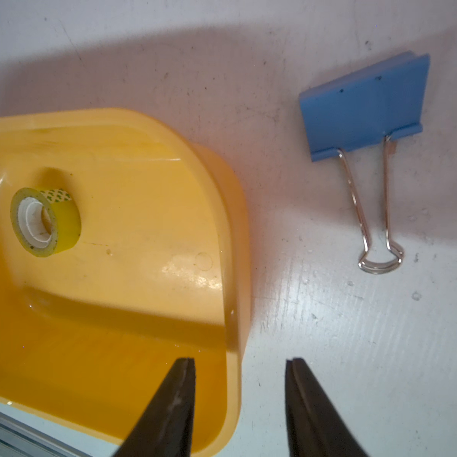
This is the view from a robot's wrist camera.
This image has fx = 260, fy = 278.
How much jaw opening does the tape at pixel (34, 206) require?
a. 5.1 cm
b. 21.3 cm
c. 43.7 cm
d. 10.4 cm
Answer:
a
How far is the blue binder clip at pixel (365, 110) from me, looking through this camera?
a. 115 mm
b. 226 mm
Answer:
a
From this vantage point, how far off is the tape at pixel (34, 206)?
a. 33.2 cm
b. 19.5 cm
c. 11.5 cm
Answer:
b
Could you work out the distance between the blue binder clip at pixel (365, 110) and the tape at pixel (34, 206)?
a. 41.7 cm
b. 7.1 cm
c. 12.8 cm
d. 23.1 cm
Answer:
d
